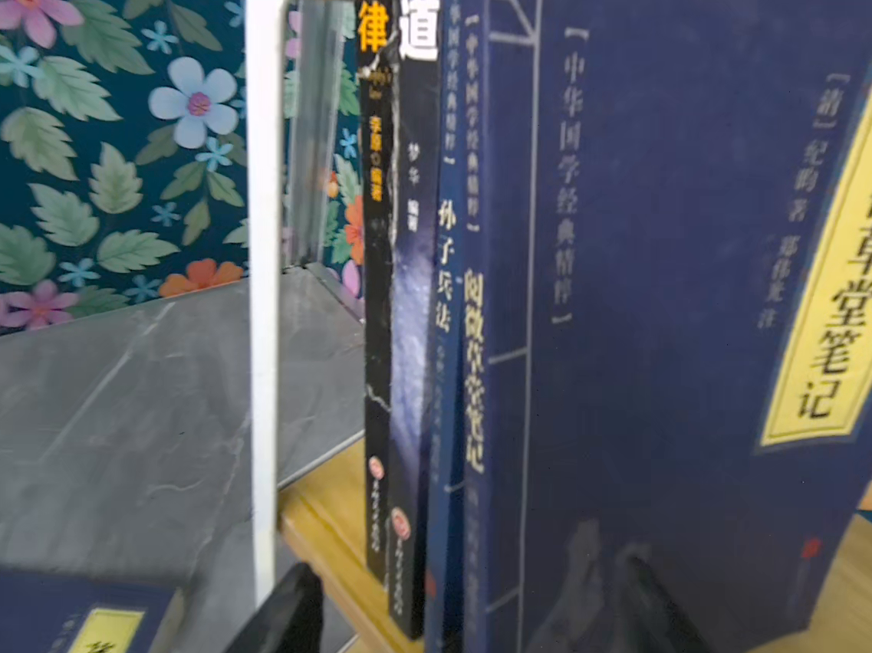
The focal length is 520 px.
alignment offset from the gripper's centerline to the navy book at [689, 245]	right by 5 cm, up by 5 cm
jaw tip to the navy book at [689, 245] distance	8 cm
